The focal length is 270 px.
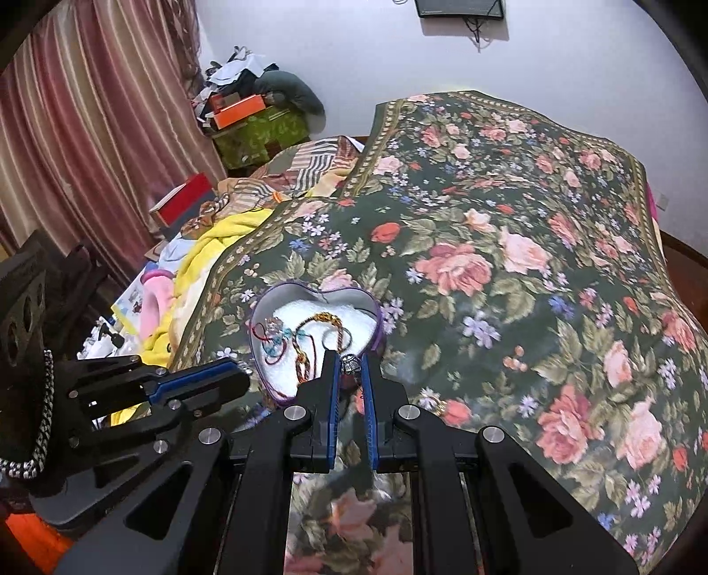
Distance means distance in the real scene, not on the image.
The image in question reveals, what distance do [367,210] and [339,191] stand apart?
0.778 feet

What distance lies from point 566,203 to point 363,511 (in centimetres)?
54.9

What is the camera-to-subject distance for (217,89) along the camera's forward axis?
1.145m

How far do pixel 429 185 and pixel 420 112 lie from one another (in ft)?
0.740

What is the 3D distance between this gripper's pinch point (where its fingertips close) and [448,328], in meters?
0.094

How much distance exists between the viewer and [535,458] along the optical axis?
0.126m

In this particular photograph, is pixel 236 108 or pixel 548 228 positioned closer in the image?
pixel 548 228

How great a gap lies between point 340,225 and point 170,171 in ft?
5.480

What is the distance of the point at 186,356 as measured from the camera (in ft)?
0.907

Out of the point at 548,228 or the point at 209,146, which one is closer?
the point at 548,228

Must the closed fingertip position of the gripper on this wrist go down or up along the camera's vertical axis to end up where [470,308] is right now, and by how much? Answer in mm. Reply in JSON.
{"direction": "up", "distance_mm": 25}

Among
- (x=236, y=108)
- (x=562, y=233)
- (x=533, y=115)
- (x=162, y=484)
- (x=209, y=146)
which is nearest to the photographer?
(x=162, y=484)

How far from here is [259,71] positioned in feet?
3.572

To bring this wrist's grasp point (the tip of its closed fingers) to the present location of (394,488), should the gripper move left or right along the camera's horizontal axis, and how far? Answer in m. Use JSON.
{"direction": "right", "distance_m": 0.030}

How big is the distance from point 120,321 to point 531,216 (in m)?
1.037

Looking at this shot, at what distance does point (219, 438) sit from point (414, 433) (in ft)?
0.183

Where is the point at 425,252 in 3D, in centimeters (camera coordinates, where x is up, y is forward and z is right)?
(3.4, 22.5, 6.9)

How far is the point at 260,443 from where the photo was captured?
2.50 inches

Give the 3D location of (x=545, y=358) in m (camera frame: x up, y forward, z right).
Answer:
(-0.048, 0.155, 0.145)

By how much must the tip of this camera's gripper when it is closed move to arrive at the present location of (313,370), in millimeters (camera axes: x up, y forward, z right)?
(-16, 48, -22)

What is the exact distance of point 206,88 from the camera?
1.277 metres

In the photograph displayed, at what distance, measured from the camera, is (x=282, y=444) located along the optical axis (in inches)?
2.54

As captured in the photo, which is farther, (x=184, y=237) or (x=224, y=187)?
(x=224, y=187)

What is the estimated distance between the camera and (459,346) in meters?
0.181

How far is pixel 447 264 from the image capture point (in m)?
0.213

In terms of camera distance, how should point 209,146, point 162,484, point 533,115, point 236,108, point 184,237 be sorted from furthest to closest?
point 209,146, point 236,108, point 184,237, point 533,115, point 162,484

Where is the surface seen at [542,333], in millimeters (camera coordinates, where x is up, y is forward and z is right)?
(-30, 162, 145)
